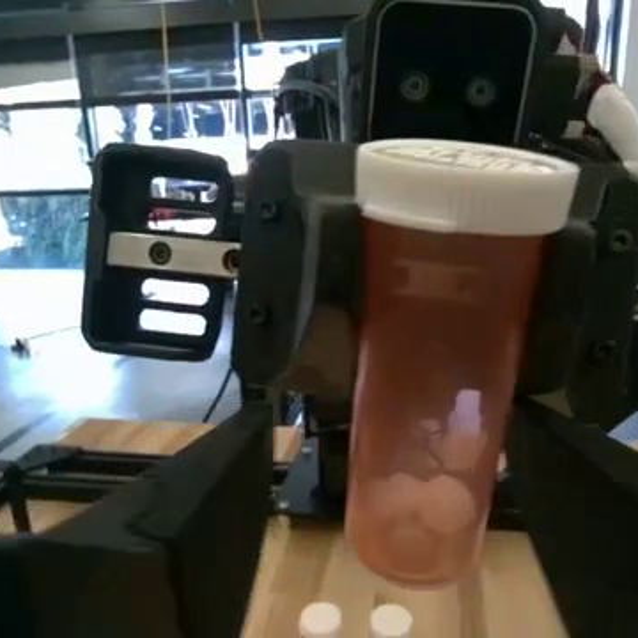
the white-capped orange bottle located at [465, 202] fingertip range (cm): 5
